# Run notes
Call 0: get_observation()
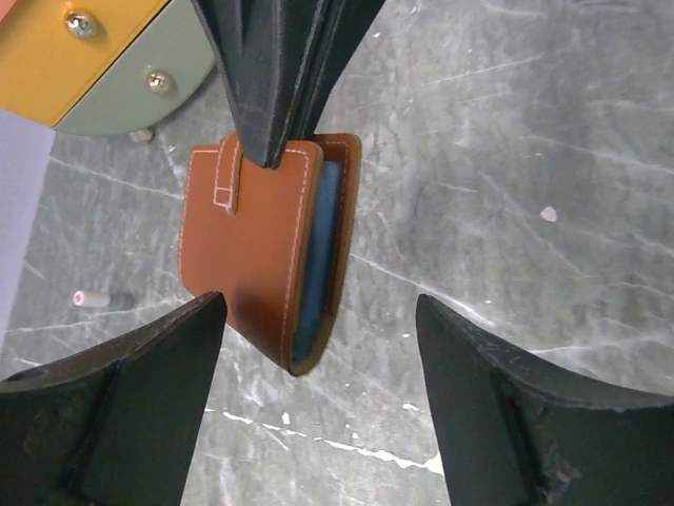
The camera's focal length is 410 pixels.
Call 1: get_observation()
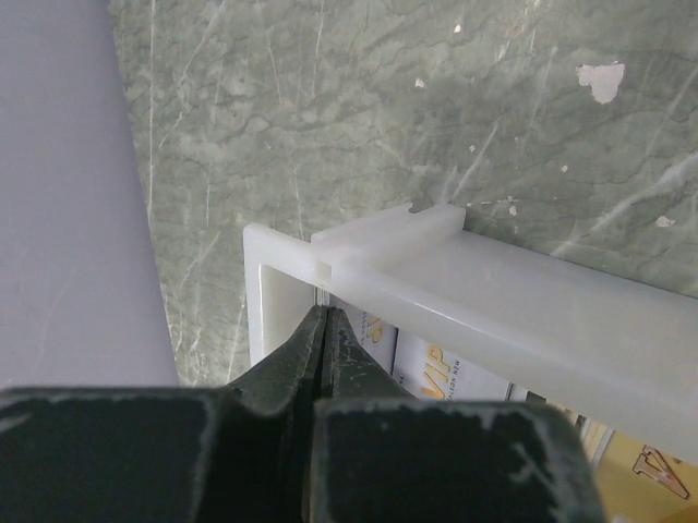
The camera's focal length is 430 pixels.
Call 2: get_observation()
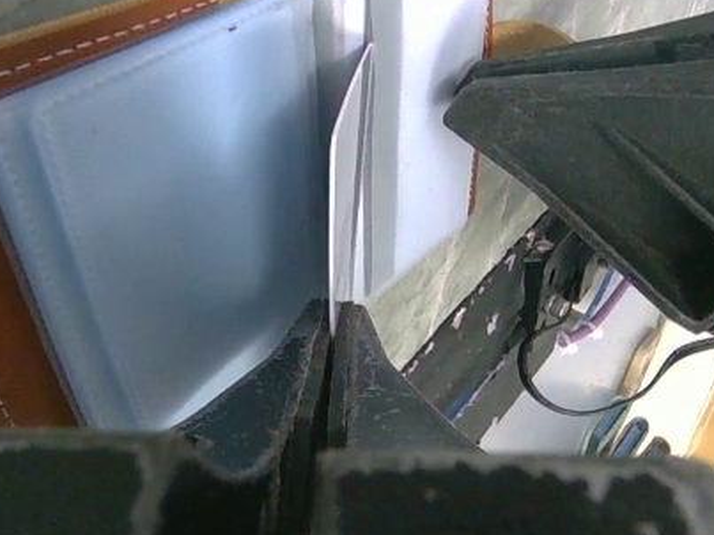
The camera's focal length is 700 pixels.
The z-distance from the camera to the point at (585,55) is 16.3 centimeters.
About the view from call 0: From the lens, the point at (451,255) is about 29.2 centimeters away.
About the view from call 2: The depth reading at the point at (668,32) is 15.8 centimeters.
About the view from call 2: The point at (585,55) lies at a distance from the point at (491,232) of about 11.3 centimeters.
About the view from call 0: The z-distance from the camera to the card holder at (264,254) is 13.7 centimeters.
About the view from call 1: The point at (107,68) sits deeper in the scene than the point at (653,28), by 21.1 centimeters.
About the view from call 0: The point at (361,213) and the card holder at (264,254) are 20.2 centimeters apart.
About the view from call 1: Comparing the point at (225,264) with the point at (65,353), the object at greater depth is the point at (65,353).
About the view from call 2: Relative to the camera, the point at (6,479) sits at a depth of 3.3 centimeters.
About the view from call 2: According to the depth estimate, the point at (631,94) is 14.7 centimeters from the camera.
